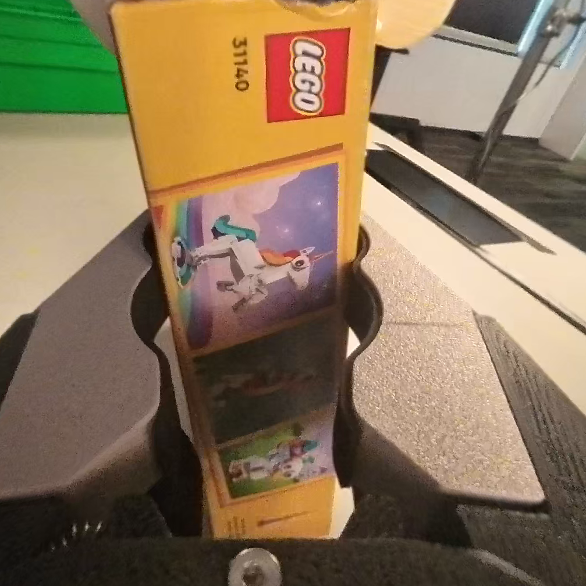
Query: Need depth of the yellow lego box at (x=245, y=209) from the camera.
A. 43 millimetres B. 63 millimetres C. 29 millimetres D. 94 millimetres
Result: D
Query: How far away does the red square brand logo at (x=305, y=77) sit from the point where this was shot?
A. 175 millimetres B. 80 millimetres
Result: B
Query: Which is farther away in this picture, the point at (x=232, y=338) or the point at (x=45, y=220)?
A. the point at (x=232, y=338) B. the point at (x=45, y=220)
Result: B
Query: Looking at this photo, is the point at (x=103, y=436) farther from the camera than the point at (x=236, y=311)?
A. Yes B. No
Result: B
